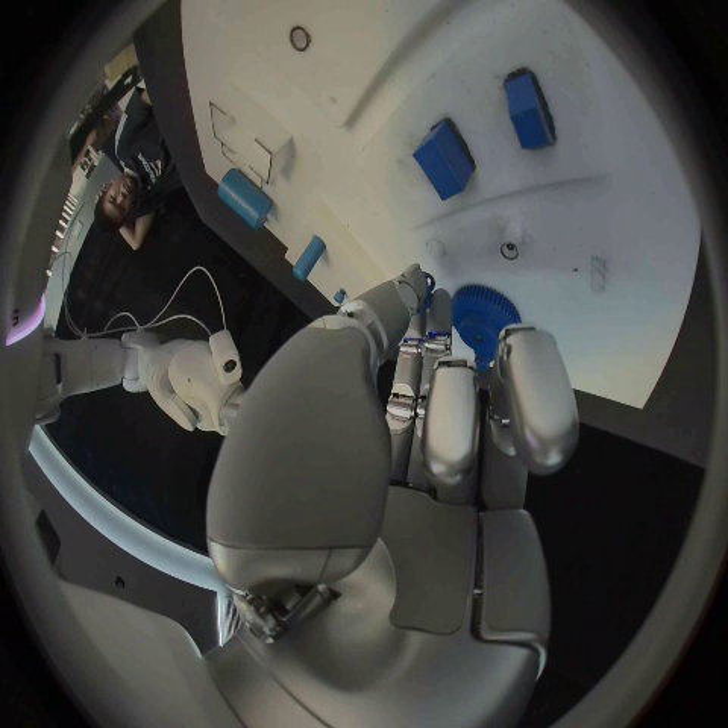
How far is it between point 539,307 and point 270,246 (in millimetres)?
407

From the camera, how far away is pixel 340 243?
185 mm

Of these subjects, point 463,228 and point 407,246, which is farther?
point 407,246

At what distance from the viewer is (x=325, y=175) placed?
135mm

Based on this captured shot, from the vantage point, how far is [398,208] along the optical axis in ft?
0.385

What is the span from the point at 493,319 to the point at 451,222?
6.5 centimetres

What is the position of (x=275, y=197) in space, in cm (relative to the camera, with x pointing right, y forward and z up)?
(-10.5, 19.5, 15.3)

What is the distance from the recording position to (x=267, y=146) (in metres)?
0.108

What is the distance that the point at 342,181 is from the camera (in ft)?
0.434

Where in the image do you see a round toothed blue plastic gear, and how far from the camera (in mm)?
[484, 319], 139 mm

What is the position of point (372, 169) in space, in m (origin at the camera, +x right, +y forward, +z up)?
(0.003, 0.102, 0.092)

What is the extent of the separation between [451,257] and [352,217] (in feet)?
0.280

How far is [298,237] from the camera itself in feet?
0.720

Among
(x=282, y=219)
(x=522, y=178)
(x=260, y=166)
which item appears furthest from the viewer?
(x=282, y=219)

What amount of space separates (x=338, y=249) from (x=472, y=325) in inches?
5.39

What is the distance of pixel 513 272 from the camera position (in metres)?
0.106

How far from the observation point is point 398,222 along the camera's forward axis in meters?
0.127

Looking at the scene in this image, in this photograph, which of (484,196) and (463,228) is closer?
(484,196)
